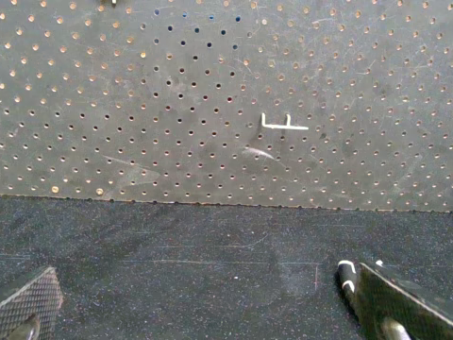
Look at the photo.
The approach depth from the fingertips to the hook at (285, 126) is about 0.258m.
Relative to my fingers, the hook at (285, 126) is on my right.
